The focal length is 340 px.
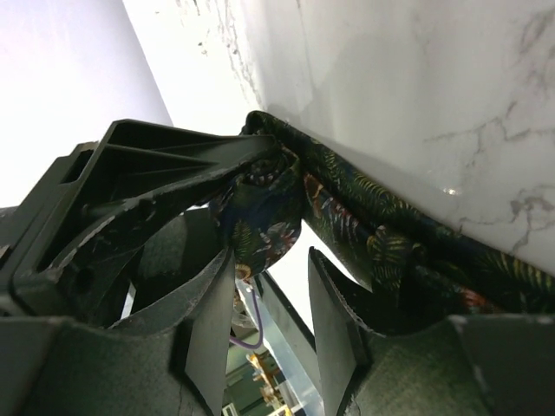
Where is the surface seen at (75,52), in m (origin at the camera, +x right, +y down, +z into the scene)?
(-0.355, -0.277, 0.593)

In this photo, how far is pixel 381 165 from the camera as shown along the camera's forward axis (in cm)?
11.0

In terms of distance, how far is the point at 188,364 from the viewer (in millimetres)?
67

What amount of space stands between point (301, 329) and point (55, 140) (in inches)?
23.23

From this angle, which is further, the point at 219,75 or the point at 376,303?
the point at 219,75

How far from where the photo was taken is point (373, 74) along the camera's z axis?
0.095 meters

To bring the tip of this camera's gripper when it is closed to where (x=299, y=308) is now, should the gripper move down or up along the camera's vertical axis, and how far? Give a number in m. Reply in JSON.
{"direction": "down", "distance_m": 0.078}

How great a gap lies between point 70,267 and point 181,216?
0.101 meters

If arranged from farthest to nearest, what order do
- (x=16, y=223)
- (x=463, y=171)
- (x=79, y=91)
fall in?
(x=79, y=91) > (x=16, y=223) > (x=463, y=171)

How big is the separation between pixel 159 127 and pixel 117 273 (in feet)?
0.263

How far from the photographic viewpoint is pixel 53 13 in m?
0.555

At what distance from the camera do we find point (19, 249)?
0.101 meters

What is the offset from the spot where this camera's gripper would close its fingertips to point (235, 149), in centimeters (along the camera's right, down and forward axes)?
(-1.8, -5.0, 1.8)

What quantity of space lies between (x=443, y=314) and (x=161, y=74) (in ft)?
1.715

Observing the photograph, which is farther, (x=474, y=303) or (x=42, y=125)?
(x=42, y=125)

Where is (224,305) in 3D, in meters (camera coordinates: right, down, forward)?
(-0.017, 0.032, 0.111)

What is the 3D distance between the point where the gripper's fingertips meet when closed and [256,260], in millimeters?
15

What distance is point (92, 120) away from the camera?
658 mm

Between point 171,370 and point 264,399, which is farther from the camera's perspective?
point 264,399

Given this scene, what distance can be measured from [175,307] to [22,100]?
2.288 feet

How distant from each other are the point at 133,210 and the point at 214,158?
55 mm

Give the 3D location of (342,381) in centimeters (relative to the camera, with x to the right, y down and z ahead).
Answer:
(1.5, 3.8, 7.4)

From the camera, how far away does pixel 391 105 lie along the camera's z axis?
0.093 metres

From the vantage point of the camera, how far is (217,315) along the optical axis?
0.098 metres

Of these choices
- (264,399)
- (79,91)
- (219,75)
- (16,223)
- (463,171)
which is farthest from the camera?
(264,399)

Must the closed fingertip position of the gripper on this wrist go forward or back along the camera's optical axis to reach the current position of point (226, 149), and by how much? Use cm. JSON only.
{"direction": "forward", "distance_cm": 1.8}

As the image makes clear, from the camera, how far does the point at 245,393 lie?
4277mm
